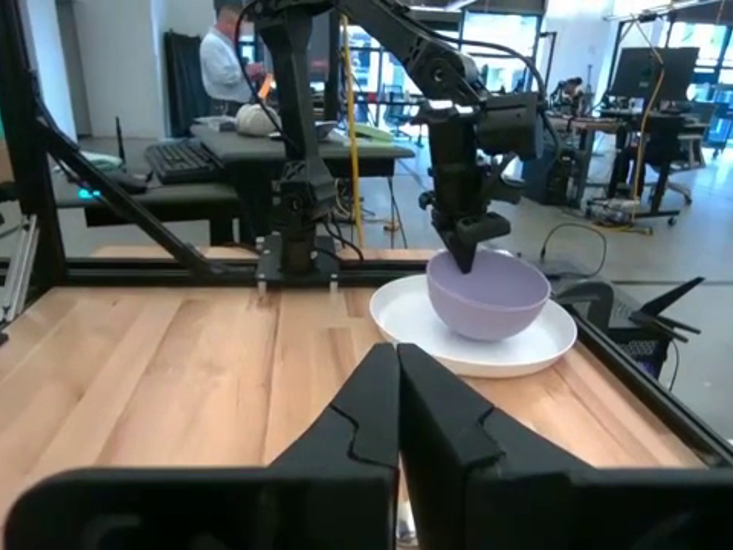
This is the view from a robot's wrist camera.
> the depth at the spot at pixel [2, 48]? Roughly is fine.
Maybe 59 centimeters.
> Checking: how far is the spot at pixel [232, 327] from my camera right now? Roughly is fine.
The depth is 63 centimeters.
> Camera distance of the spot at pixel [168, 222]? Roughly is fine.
It's roughly 101 centimeters from the lens.
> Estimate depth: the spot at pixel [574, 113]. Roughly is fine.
Roughly 507 centimeters from the viewpoint.
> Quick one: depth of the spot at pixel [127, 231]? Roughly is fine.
That's 95 centimeters.
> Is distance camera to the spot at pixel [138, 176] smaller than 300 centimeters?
Yes.
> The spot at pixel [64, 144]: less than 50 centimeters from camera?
No.
